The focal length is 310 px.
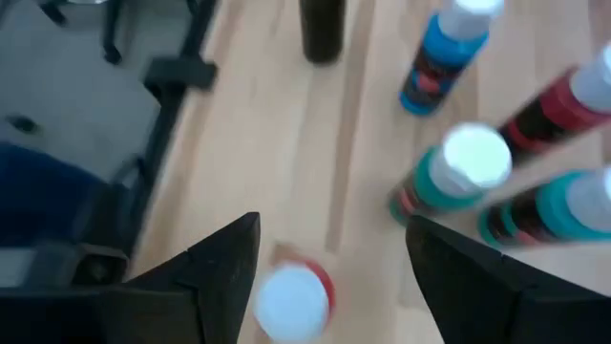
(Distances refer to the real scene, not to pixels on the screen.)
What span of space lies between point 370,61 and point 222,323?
238mm

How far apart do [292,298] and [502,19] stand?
29.0 cm

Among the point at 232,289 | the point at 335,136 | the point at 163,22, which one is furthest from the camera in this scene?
the point at 163,22

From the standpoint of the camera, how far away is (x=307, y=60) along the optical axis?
10.34 inches

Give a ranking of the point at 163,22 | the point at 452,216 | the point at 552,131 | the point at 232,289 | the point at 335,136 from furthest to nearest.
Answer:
the point at 163,22 > the point at 335,136 > the point at 452,216 > the point at 552,131 > the point at 232,289

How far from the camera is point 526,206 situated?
0.16m

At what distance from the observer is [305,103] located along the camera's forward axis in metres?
0.25

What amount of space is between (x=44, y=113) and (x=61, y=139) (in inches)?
6.19

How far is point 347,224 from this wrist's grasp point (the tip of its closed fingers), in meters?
0.11

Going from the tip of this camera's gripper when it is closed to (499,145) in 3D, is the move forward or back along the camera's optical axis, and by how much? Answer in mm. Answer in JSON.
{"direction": "forward", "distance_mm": 18}

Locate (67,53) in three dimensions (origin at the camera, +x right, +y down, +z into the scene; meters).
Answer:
(-1.034, -0.518, 1.335)

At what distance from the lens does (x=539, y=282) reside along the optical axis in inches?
2.40

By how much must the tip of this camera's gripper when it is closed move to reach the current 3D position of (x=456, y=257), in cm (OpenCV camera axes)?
(2.7, 0.2, -3.3)

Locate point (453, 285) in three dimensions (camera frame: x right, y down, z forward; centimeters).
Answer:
(3.7, 2.8, 7.8)

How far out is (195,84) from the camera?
0.26 m

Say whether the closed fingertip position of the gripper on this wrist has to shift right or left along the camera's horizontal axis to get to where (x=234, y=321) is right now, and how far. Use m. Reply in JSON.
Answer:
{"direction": "left", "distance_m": 0.029}

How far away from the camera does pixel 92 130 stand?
48.05 inches

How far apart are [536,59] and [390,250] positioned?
198mm

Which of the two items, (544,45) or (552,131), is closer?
(552,131)

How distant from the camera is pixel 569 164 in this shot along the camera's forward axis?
223 millimetres

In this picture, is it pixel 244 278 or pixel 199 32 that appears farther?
pixel 199 32

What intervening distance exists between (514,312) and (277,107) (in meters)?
0.22

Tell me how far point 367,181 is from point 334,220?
1.48 inches

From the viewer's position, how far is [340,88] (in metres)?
0.25

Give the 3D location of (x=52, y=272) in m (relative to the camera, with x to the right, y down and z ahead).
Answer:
(-0.138, 0.054, 0.168)

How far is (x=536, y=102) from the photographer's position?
0.18 meters

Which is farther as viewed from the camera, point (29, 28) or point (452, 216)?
point (29, 28)
